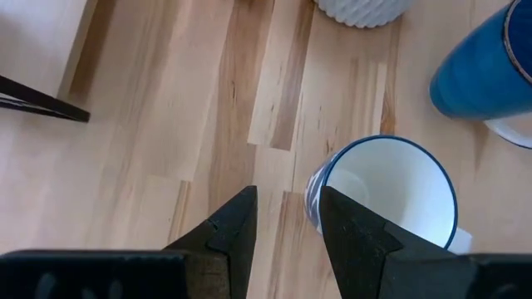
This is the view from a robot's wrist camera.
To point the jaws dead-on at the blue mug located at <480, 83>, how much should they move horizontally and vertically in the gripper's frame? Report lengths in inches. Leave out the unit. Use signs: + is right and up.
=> (6.3, 1.3)
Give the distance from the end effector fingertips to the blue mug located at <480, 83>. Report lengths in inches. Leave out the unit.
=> 8.1
